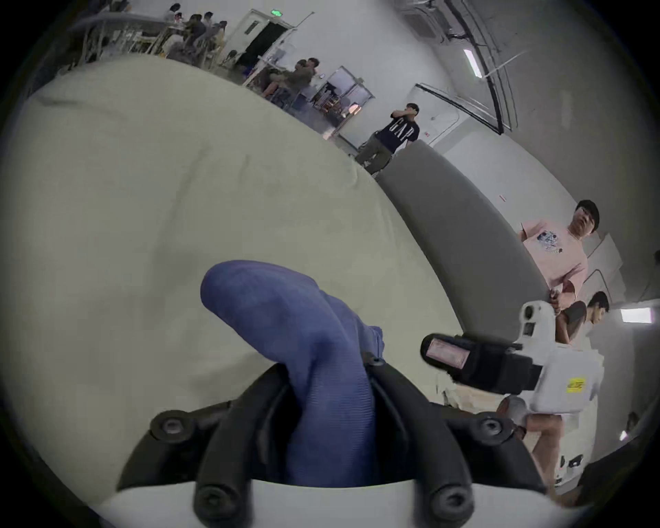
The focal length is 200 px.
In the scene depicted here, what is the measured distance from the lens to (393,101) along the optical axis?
5353 mm

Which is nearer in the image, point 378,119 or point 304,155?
point 304,155

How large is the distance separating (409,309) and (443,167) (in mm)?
1072

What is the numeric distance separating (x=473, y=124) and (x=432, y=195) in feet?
27.153

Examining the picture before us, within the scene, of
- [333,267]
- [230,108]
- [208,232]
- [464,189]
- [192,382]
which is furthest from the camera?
[464,189]

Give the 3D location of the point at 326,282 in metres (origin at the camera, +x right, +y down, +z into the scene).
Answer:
(-0.006, 0.028, 0.312)

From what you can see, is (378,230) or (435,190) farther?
(435,190)

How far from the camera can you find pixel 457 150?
584.0 cm

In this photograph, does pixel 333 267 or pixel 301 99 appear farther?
pixel 301 99

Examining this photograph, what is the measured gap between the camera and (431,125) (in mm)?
6023

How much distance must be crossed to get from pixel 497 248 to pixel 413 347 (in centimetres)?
79.3

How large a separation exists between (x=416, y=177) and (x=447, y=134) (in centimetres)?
730.4

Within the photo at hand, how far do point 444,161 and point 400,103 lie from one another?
719.7 centimetres

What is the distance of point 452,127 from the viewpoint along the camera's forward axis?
5.357 meters

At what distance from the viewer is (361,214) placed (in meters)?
0.643

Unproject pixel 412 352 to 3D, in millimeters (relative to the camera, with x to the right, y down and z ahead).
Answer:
(177, 190, 373)

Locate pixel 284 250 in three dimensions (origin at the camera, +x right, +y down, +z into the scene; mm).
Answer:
(-68, -21, 287)

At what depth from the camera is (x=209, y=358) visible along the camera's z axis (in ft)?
0.451

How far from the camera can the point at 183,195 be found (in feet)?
0.662

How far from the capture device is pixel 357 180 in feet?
3.044

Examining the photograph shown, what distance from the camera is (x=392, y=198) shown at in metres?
1.311

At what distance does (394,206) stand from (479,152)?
7465 millimetres

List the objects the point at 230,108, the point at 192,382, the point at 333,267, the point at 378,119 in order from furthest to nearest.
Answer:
the point at 378,119 > the point at 230,108 > the point at 333,267 > the point at 192,382
